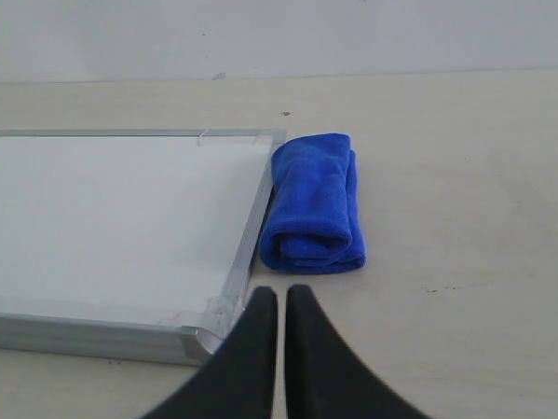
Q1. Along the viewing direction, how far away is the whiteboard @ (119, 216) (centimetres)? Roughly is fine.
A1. Maybe 42 centimetres.

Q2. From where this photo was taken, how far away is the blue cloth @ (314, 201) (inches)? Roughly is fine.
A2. Somewhere near 14 inches.

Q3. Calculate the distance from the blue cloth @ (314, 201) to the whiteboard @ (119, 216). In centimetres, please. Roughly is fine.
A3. Around 19 centimetres.

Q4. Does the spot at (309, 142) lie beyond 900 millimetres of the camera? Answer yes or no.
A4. no

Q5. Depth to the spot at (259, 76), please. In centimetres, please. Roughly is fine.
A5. It's roughly 68 centimetres from the lens.

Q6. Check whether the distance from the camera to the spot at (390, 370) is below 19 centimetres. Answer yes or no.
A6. no

